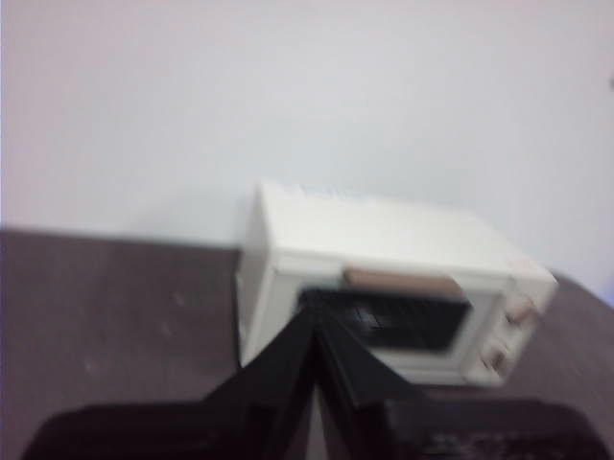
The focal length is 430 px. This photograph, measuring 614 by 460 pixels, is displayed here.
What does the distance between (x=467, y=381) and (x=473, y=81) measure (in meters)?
0.520

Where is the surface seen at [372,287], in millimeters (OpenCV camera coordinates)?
(61, 60, 453)

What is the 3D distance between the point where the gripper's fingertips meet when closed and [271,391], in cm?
4.2

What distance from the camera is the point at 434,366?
56.5 centimetres

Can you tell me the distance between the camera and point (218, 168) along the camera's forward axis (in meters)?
0.759

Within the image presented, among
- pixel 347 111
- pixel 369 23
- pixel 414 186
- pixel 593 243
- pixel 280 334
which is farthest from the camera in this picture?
pixel 593 243

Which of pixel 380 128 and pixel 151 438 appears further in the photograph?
pixel 380 128

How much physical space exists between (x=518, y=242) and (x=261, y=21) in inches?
28.71

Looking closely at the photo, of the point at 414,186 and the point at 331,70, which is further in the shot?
the point at 414,186

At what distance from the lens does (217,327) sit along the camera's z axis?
61.9cm

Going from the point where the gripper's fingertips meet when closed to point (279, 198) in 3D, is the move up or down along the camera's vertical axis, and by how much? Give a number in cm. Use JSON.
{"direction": "up", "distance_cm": 7.1}

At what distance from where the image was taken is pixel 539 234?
991 mm

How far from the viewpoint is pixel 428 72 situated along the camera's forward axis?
2.502 ft

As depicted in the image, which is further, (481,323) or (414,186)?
(414,186)

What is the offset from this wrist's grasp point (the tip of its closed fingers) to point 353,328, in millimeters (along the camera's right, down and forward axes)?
(45, 86, 392)

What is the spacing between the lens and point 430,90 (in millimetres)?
779

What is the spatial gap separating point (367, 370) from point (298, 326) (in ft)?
0.093

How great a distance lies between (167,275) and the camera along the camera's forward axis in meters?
0.703

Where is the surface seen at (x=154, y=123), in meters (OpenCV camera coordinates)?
(-0.256, -0.173, 0.702)

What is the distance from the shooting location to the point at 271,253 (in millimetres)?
447

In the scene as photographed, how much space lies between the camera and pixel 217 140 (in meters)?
0.737

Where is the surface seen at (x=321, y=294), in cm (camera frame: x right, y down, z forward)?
(0.8, 7.1, 47.9)

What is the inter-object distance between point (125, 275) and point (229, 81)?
0.347 meters

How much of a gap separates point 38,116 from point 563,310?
105.0 centimetres

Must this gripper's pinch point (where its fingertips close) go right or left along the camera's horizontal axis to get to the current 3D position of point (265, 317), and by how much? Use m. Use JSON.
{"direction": "left", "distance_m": 0.055}

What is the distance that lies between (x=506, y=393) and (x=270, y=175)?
0.514m

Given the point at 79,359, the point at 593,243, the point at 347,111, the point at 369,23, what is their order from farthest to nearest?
the point at 593,243 > the point at 347,111 > the point at 369,23 > the point at 79,359
